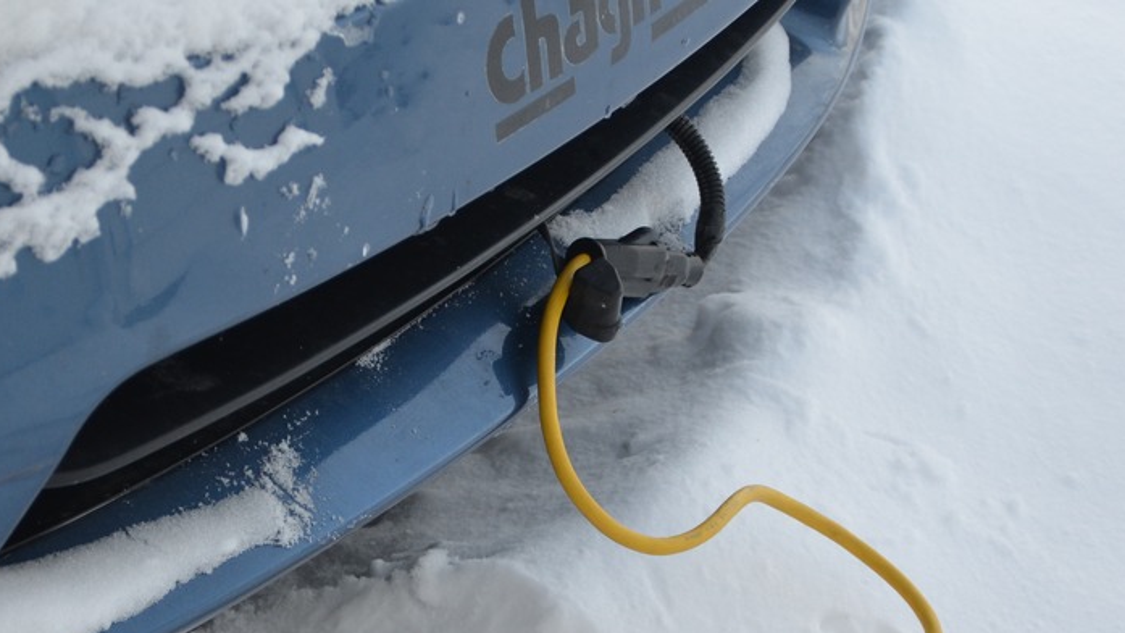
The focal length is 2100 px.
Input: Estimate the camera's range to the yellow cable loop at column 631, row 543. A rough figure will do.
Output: The range from the camera to the yellow cable loop at column 631, row 543 is 4ft.
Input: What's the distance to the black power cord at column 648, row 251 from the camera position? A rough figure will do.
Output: The z-distance from the camera to the black power cord at column 648, row 251 is 4ft.
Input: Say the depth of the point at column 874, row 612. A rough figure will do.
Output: Measured from the camera, the point at column 874, row 612 is 4ft away.
